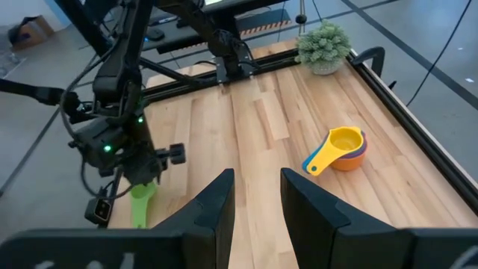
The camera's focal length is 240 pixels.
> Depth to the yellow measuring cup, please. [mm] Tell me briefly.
About 504 mm from the camera.
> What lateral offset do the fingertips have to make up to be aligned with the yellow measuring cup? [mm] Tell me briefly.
209 mm right to line up with the yellow measuring cup.
